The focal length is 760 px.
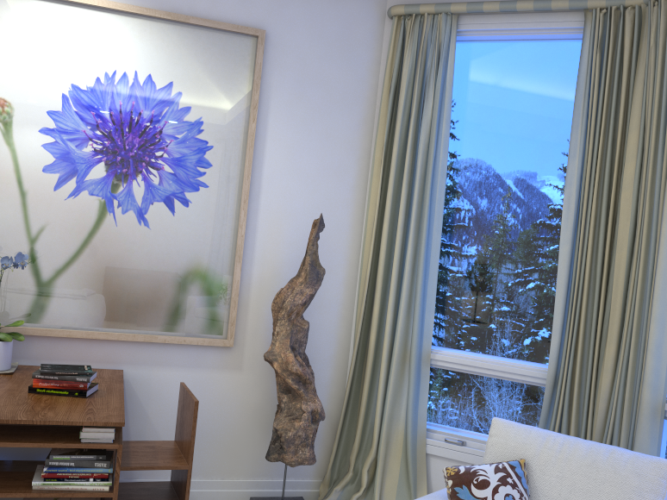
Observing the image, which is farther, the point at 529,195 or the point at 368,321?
the point at 368,321

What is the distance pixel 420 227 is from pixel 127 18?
5.22 ft

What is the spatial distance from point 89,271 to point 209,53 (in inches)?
43.6

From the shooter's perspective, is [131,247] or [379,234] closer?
[131,247]

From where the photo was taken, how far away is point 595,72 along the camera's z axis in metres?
3.19

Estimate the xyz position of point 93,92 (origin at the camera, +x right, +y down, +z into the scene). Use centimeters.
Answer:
(-104, -68, 335)

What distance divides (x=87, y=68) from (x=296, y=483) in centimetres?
213

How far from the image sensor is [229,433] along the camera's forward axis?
141 inches

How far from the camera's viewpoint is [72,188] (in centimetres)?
334

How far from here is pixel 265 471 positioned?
11.9 ft

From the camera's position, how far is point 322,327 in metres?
3.68

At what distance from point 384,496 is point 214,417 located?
0.87m

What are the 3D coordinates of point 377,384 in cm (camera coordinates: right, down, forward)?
(21, 64, 361)

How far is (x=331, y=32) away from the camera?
3.63m

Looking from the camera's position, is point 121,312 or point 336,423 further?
point 336,423

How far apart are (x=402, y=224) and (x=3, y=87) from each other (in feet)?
5.93

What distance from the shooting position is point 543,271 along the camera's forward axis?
3.38m

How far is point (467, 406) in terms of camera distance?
136 inches

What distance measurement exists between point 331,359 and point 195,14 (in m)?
1.72

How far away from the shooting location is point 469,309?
3.53m

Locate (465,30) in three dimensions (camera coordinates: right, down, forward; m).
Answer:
(0.61, -1.01, 3.51)
